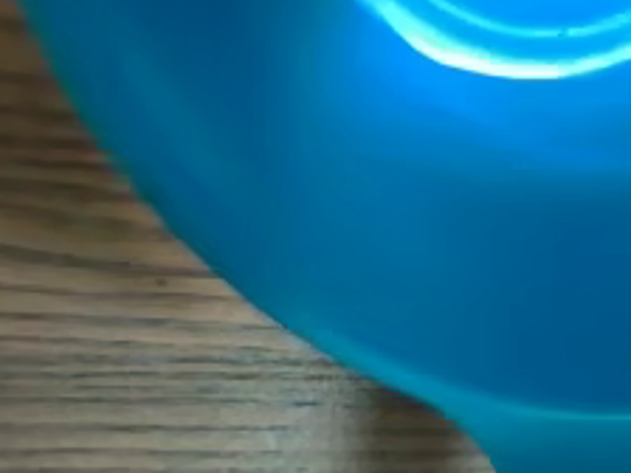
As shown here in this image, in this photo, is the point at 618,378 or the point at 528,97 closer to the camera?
the point at 618,378

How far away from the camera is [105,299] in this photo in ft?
0.39

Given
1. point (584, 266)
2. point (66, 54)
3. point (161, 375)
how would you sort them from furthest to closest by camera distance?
point (161, 375) > point (584, 266) > point (66, 54)

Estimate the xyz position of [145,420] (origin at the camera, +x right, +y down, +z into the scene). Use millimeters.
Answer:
(-22, 25, 127)

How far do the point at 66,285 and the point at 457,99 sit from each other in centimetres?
5.4

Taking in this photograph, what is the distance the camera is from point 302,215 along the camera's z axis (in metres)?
0.07

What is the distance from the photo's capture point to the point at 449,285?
0.250 ft

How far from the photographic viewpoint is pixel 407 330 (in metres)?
0.07

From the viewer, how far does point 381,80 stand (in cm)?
9.3

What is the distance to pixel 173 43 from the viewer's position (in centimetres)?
6.9

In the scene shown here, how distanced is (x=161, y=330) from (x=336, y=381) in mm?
23

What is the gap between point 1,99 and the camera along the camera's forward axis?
108mm

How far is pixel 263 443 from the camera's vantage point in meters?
0.13

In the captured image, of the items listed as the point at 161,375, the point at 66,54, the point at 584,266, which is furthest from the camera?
the point at 161,375

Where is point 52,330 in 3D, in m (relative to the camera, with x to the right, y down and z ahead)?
(-0.032, 0.012, 0.121)

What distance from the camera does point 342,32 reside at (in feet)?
0.30

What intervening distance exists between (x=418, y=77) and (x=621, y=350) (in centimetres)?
3.7

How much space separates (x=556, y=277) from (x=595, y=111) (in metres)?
0.02

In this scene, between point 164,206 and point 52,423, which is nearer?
point 164,206

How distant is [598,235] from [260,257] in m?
0.04

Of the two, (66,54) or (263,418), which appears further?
(263,418)

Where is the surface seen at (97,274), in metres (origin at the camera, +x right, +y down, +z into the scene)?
(-0.026, 0.005, 0.117)

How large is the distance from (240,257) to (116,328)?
61 mm
